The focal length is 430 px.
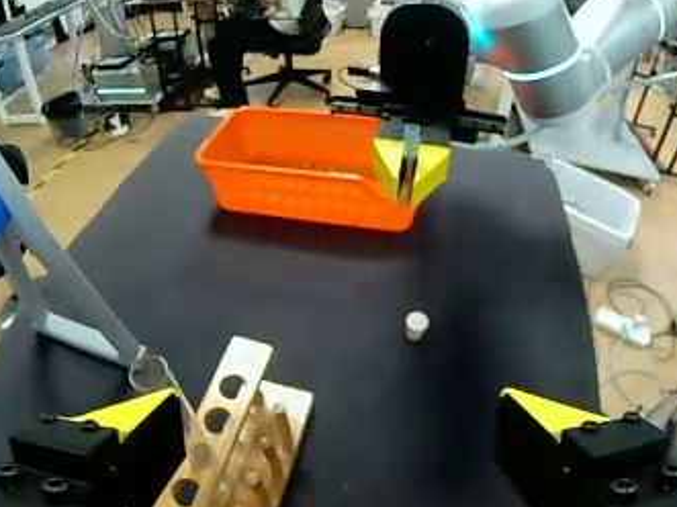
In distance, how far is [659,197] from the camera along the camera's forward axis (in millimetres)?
1921

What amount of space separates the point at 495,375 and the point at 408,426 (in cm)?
10.9

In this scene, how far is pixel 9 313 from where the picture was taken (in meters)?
1.299

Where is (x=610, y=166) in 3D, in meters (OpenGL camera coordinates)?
(1.414, 0.439, -1.910)

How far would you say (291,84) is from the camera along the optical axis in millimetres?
2636

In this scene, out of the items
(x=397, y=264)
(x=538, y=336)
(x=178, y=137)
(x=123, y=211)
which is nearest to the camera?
(x=538, y=336)

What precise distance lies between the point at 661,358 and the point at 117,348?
5.410 ft

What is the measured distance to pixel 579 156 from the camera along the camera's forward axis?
77.03 inches

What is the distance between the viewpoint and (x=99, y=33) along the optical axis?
2.309m

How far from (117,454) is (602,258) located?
65.24 inches

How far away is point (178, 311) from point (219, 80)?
2114 millimetres

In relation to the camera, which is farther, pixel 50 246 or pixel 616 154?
pixel 616 154

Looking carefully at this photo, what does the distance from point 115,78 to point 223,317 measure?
2475 millimetres

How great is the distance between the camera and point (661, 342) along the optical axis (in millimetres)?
1279

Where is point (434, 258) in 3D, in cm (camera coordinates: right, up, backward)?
(11.9, -0.7, -52.9)

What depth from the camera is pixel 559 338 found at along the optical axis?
0.442 meters

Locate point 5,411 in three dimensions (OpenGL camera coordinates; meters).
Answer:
(-0.369, -0.180, -0.354)

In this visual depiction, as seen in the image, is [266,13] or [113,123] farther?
[113,123]

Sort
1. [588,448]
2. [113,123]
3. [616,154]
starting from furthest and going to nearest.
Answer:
[113,123]
[616,154]
[588,448]

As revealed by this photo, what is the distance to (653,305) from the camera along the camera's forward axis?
1.406m

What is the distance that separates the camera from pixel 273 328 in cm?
45.7

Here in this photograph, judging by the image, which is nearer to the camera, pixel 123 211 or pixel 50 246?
pixel 50 246

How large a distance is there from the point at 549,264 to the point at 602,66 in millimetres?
261
